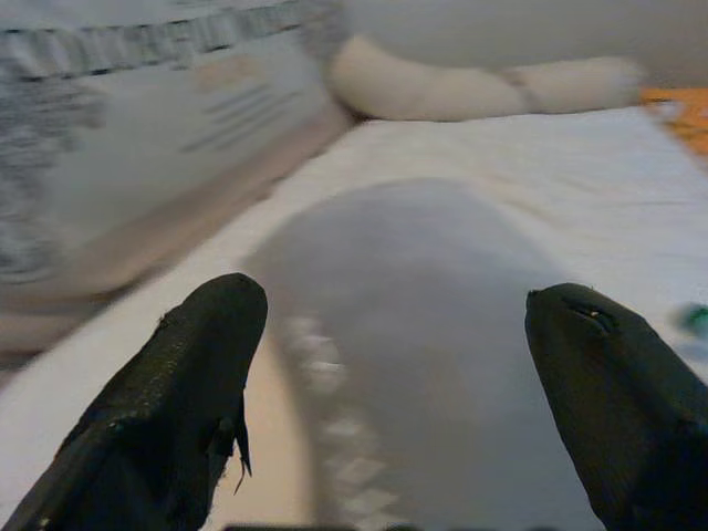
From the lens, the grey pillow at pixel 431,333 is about 25 cm away.
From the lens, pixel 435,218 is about 35 cm away.
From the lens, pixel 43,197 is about 52 cm away.
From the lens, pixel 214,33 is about 80 cm away.
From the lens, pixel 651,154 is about 80 cm away.
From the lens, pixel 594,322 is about 8 cm away.
